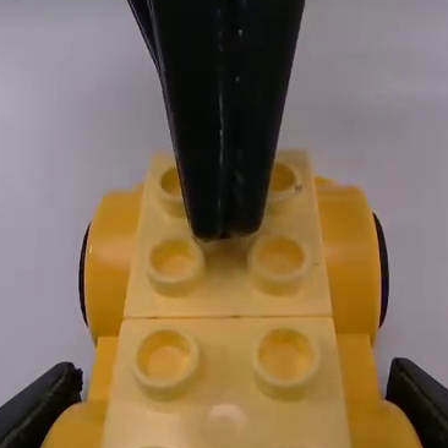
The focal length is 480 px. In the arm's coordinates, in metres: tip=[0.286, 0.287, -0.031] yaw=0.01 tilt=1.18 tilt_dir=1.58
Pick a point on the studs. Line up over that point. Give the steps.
Studs: at (279, 263)
Where the gripper would land: (235, 389)
Error right in the image ≈ 0.008 m
Error up in the image ≈ 0.009 m
Image right, in the arm's axes = (cos(yaw), sin(yaw)) = (cos(0.01), sin(0.01)) = (1.000, 0.010)
Image up, in the arm's axes = (-sin(yaw), cos(yaw)) = (-0.010, 1.000)
Move = error right × image right + error up × image up = 0.008 × (1.000, 0.010) + 0.009 × (-0.010, 1.000) = (0.008, 0.009) m
New position = tip + move = (0.286, 0.287) + (0.008, 0.009) = (0.294, 0.296) m
Distance to move = √(0.008² + 0.009²) = 0.012 m
Lined up to begin with (within 0.02 m)? 0.012 < 0.02, so yes
